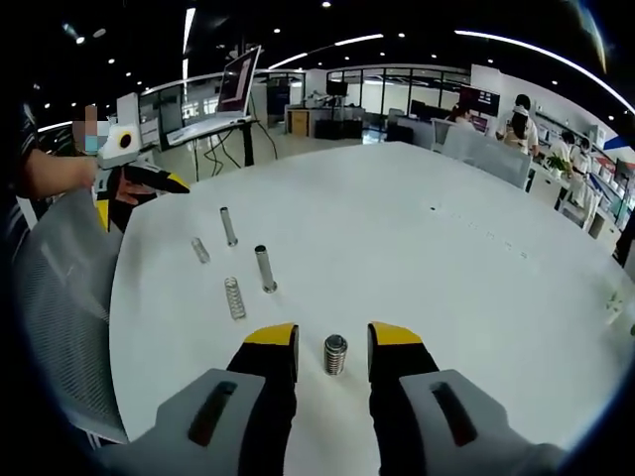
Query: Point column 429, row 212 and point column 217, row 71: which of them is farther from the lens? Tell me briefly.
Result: I'd go with point column 217, row 71.
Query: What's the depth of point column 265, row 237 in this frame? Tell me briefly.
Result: About 0.31 m from the camera.
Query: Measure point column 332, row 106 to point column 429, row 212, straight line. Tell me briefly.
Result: Roughly 5.31 m.
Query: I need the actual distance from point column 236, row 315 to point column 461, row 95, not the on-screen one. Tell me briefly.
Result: Approximately 3.86 m.
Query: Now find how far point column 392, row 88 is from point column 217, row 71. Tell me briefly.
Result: Looks like 4.60 m.
